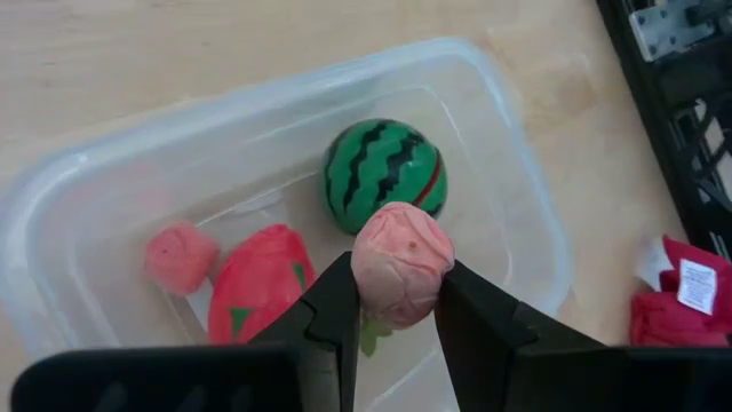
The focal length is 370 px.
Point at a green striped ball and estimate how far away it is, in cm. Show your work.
Location: (383, 173)
Endpoints: (324, 184), (442, 159)
Apparent size = sqrt((442 - 324)^2 + (184 - 159)^2) = 121 px
Real size: about 5.4 cm
Distance from the camera = focal length * real size / apparent size = 370 * 5.4 / 121 = 16.5 cm
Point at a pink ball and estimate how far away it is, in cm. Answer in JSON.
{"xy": [402, 262], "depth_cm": 8.3}
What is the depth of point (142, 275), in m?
0.16
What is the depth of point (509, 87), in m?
0.29
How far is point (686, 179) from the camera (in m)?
0.37
